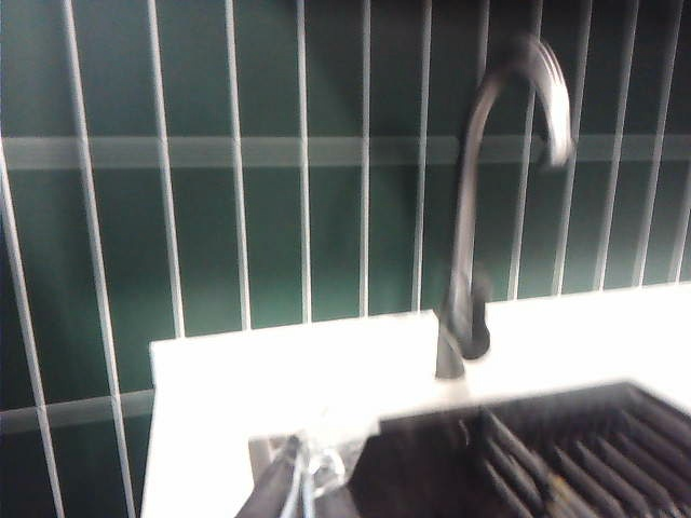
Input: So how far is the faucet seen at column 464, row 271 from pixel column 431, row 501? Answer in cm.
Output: 27.0 cm
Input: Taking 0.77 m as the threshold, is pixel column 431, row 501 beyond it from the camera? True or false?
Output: false
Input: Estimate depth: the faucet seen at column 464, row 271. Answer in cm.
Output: 57.7 cm
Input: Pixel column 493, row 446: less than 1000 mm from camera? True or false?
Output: true
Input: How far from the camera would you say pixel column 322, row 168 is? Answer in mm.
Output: 581 mm
